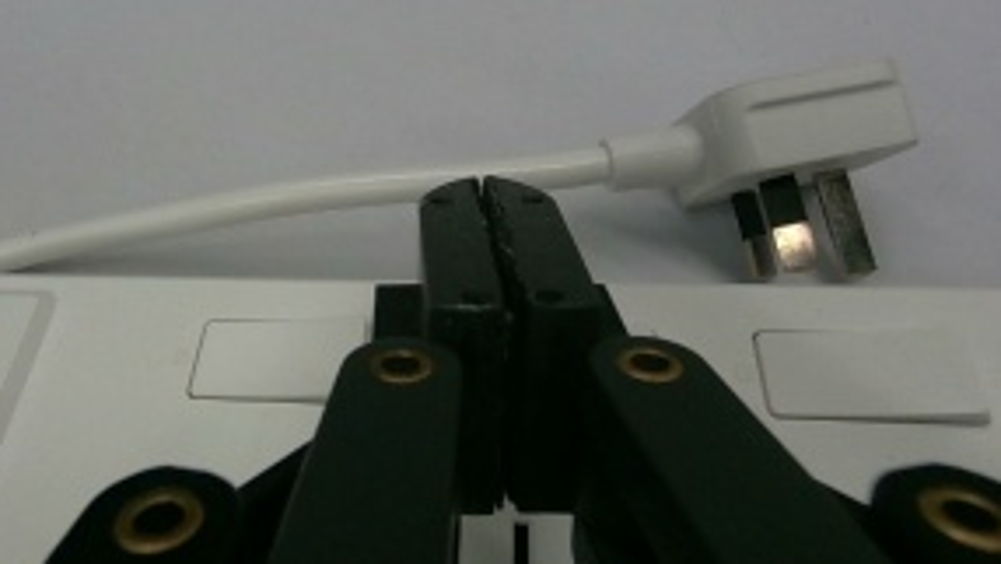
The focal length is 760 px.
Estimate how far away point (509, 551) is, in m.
0.090
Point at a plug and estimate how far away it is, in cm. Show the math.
Pixel: (778, 134)
Opposite edges: (750, 86), (783, 269)
Size in pixels = sqrt((783 - 750)^2 + (269 - 86)^2) = 186 px
True size ≈ 3.4 cm
Distance from the camera = focal length * true size / size in pixels = 760 * 3.4 / 186 = 13.9 cm
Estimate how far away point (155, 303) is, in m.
0.130
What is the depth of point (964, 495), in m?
0.057
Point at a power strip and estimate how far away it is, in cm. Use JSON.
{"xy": [43, 383], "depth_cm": 12.3}
